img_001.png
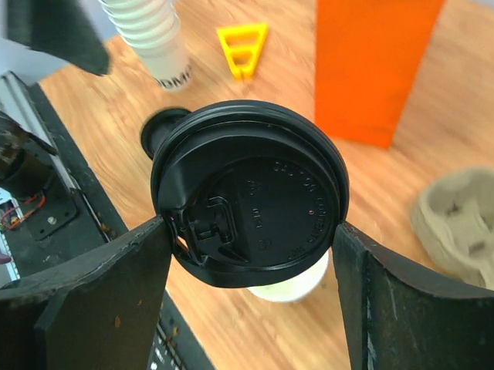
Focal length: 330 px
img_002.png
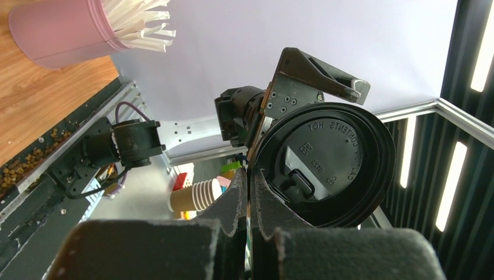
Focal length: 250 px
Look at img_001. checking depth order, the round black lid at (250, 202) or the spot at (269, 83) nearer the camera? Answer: The round black lid at (250, 202).
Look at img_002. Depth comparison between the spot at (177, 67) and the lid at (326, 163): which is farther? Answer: The spot at (177, 67) is the more distant one.
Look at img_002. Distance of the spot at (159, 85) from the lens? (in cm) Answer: Roughly 75.7 cm from the viewpoint.
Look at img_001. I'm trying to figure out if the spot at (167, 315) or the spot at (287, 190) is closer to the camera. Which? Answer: The spot at (287, 190) is nearer the lens.
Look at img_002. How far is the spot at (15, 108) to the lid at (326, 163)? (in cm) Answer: Approximately 46.1 cm.
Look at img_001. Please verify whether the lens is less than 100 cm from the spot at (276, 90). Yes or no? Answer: Yes
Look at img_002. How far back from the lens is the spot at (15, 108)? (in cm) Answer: I'd estimate 37.6 cm.
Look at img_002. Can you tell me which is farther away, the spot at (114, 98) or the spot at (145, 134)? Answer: I think the spot at (114, 98).
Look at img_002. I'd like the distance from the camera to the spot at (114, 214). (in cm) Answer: Depth: 54.0 cm.
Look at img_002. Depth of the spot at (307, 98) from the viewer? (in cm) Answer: 23.2 cm, roughly.
